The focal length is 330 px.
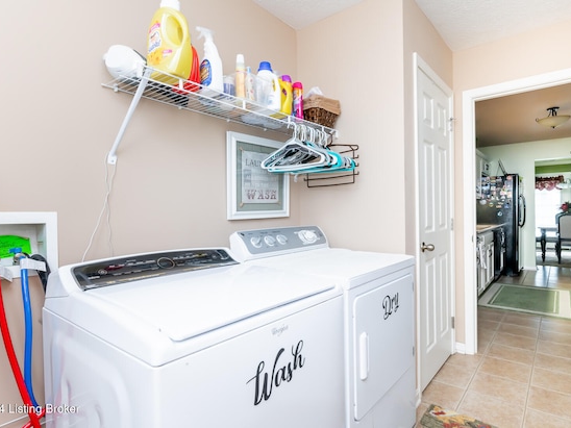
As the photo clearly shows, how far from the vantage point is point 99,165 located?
49.9 inches

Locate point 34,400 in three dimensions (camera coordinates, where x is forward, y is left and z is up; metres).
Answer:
(1.08, 0.78, -0.58)

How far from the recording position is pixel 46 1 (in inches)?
45.3

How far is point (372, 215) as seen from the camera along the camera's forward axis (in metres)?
1.91

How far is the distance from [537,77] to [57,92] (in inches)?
108

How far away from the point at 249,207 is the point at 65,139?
0.88m

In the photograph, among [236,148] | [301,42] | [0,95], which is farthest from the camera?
[301,42]

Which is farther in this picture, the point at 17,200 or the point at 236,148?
the point at 236,148

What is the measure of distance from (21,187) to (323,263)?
1114 millimetres

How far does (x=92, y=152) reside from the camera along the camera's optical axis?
1.25 m

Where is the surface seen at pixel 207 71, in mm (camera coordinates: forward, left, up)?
(1320, 302, 560)

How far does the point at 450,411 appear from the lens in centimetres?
185

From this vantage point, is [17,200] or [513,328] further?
[513,328]

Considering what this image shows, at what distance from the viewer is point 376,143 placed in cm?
188

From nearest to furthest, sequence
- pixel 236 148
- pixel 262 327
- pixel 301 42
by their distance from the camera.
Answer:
1. pixel 262 327
2. pixel 236 148
3. pixel 301 42

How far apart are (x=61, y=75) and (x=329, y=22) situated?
1.54m

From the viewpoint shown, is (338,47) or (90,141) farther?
(338,47)

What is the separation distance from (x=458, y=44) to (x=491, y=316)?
105 inches

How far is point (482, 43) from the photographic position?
7.81 feet

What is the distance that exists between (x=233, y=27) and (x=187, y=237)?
3.67ft

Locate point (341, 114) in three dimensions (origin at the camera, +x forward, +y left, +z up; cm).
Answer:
(203, -35, 62)

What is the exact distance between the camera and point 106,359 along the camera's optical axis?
78cm

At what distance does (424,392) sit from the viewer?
2050 millimetres
